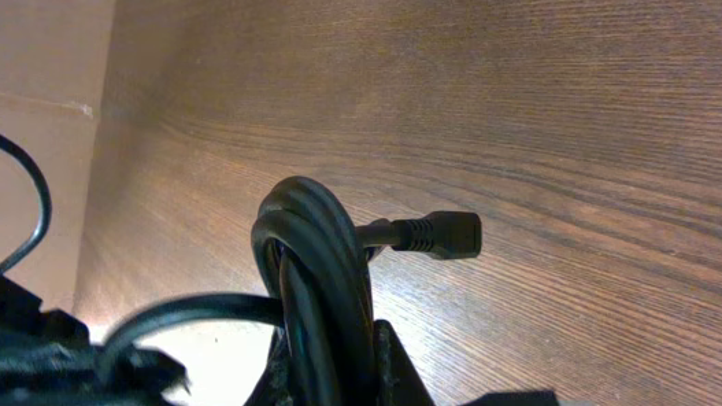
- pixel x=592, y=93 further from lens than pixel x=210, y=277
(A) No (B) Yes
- (A)
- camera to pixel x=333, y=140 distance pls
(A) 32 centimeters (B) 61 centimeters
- (A)
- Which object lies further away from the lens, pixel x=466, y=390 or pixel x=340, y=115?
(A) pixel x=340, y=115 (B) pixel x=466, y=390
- (A)
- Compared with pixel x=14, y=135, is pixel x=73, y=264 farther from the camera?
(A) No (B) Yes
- (B)
